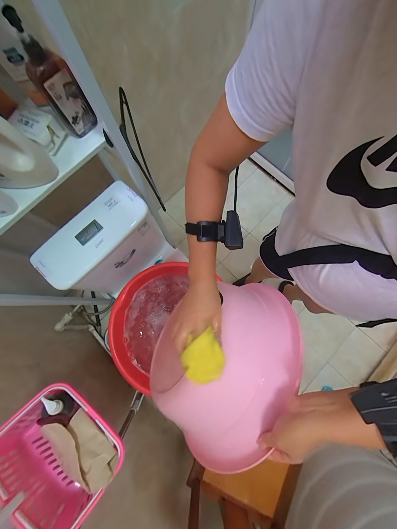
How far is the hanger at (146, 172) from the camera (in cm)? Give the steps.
Opposite edges: (120, 87), (164, 211)
Actual size ≈ 42.8 cm
Size in the image = sqrt((164 - 120)^2 + (211 - 87)^2) = 132 px
Focal length ≈ 200 px
Depth = focal length * actual size / size in the image = 200 * 42.8 / 132 = 64.8 cm
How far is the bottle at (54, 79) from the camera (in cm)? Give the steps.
Opposite edges: (1, 7), (94, 128)
Actual size ≈ 29.6 cm
Size in the image = sqrt((94 - 1)^2 + (128 - 7)^2) = 153 px
Depth = focal length * actual size / size in the image = 200 * 29.6 / 153 = 38.7 cm
